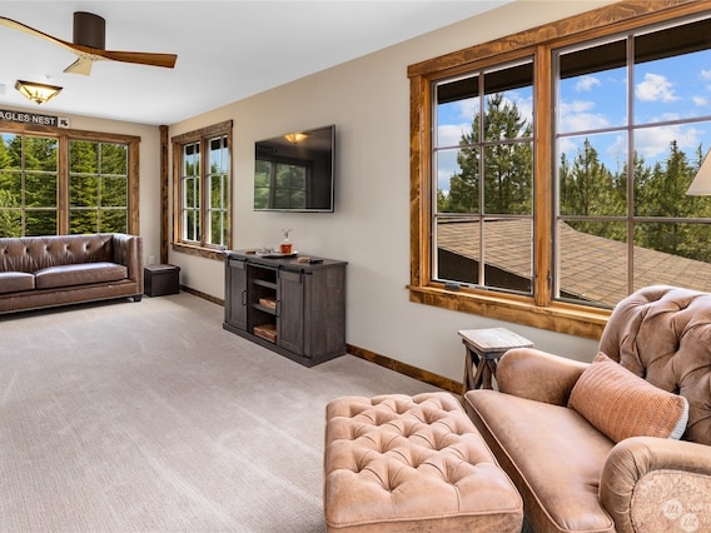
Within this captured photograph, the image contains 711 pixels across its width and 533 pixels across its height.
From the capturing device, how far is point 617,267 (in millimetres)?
2507

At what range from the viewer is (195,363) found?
3691 millimetres

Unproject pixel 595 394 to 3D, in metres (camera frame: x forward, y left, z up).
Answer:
(1.69, -0.90, -0.48)

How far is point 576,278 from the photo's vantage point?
106 inches

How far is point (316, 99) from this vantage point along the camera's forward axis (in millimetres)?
4223

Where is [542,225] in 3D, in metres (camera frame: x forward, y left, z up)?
(2.71, -1.13, 0.24)

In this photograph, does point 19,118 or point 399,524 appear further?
point 19,118

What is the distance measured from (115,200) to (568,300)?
6490mm

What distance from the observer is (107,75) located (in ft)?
14.6

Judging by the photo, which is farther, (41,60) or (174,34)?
(41,60)

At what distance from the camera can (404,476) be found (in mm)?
1333

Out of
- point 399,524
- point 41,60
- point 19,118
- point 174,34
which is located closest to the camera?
point 399,524

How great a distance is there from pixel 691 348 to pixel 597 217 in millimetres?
1141

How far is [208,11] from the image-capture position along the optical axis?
3002mm

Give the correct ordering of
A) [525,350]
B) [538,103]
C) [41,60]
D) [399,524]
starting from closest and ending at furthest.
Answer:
[399,524] < [525,350] < [538,103] < [41,60]

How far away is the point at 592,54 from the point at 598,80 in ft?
0.52

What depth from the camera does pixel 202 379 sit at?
3.33 meters

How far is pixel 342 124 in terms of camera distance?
3.93 m

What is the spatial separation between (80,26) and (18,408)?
2486 mm

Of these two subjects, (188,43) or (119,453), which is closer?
(119,453)

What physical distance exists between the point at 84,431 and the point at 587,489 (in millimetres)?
2522

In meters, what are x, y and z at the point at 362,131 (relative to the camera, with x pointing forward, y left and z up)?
(3.75, -0.06, 1.11)

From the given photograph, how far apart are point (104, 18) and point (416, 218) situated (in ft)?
8.30
